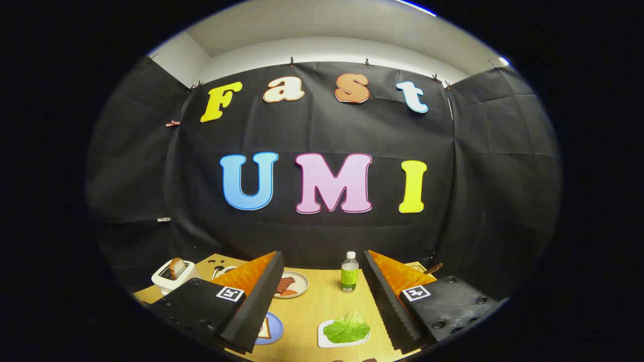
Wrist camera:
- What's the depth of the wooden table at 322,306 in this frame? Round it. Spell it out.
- forty-three centimetres
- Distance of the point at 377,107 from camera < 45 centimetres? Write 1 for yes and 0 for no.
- 0
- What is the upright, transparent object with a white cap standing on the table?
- A bottle
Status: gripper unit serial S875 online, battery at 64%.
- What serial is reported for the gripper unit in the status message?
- The reported gripper unit serial is S875.
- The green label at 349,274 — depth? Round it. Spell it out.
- forty-nine centimetres
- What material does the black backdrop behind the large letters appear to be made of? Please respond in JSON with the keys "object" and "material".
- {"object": "black backdrop", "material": "fabric"}
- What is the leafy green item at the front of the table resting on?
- A white tray
